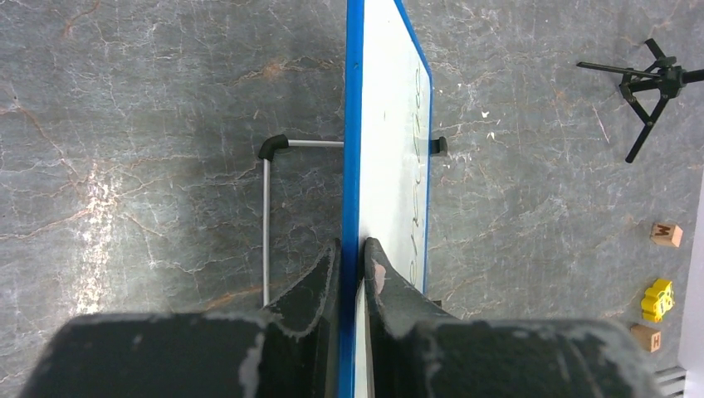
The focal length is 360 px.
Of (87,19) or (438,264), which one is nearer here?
(87,19)

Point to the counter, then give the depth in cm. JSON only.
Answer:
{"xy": [124, 125], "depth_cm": 23.1}

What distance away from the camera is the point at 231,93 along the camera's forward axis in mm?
261

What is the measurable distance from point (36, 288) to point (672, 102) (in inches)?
33.32

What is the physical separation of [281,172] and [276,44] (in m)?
0.098

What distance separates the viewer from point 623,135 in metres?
0.526

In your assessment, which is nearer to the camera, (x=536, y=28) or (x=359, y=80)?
(x=359, y=80)

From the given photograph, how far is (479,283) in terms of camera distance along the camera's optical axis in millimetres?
400

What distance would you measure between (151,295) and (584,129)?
529 mm

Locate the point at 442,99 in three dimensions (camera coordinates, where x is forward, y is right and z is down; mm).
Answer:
(356, 85, -101)

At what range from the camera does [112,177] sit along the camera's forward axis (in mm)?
230

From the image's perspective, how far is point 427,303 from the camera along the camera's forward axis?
3.21 inches

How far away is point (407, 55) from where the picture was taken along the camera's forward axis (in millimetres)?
218

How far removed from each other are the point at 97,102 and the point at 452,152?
29.7 centimetres

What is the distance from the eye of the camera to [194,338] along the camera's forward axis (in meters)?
0.033

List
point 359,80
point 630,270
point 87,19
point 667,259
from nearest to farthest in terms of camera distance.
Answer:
point 359,80, point 87,19, point 630,270, point 667,259

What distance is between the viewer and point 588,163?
1.598 ft

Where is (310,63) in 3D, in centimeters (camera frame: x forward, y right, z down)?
(28.8, -3.8, -11.0)
